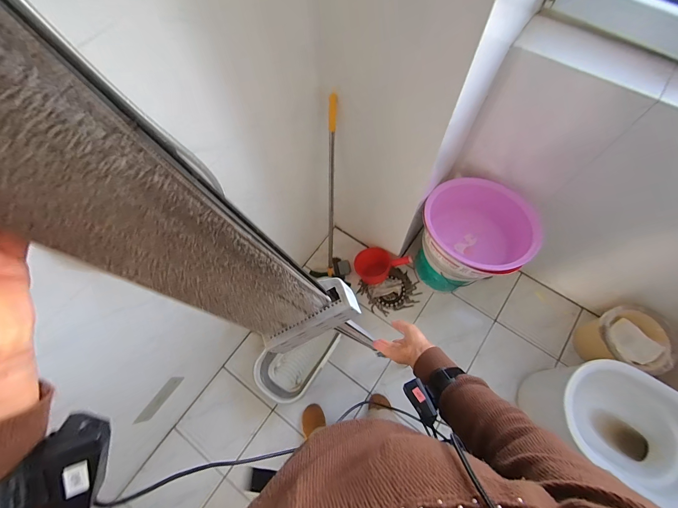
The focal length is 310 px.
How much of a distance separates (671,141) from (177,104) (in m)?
1.15

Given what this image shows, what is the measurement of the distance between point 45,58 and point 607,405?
1595 millimetres

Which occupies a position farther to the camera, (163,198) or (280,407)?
(280,407)

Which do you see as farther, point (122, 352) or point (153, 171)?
point (122, 352)

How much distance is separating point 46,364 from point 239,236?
94.3 centimetres

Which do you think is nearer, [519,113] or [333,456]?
[333,456]

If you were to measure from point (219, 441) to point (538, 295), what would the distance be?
5.308 ft

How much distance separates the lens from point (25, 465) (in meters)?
0.20

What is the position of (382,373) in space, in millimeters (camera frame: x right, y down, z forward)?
(187, 517, 1321)

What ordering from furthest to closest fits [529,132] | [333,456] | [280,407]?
[280,407]
[529,132]
[333,456]

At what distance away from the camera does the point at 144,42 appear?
0.48 meters

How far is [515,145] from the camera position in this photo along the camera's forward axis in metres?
1.09

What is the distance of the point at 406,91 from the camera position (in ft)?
2.42

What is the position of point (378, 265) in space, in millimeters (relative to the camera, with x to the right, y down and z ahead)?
(190, 56, 1471)

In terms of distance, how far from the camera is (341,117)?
0.93 m

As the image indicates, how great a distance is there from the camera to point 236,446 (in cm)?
133.3

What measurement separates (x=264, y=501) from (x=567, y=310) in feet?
5.32

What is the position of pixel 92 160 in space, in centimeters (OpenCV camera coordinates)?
(-14.5, -5.5, 18.1)

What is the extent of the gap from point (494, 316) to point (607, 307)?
475mm

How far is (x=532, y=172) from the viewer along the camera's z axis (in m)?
1.15

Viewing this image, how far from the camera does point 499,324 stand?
4.705 feet

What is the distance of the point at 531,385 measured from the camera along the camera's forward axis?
1304mm

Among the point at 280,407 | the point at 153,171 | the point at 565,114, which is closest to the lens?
the point at 153,171
